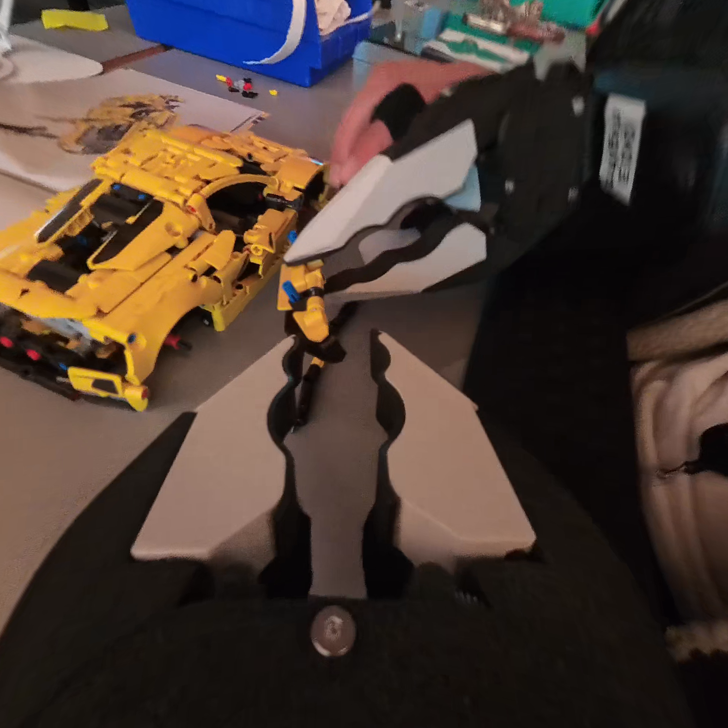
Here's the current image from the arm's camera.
Looking at the tabletop @ (19, 456) and the point at (280, 24), what sits nearer the lens is the tabletop @ (19, 456).
The camera sees the point at (474, 292) at a depth of 301 millimeters.
The tabletop @ (19, 456) and the car @ (129, 235) are 119 millimeters apart.
The straight-line distance between the point at (33, 344) and the point at (519, 568) is 215 millimeters.
